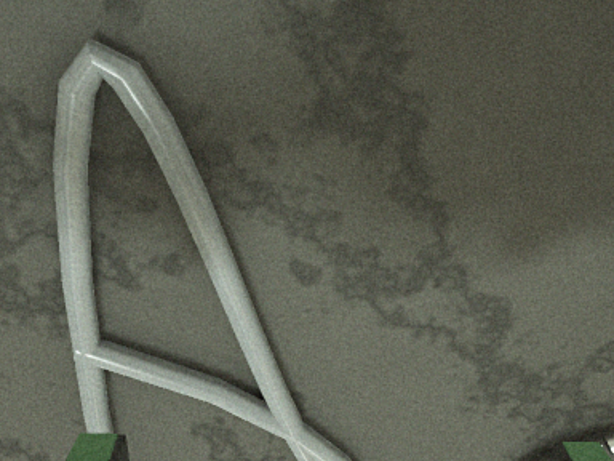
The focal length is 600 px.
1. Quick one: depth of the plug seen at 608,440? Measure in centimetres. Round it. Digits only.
16
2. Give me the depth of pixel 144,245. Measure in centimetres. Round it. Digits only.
13
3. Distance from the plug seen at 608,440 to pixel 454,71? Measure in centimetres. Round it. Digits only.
11
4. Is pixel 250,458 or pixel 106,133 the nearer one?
pixel 106,133
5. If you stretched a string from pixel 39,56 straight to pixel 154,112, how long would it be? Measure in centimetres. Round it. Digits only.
2
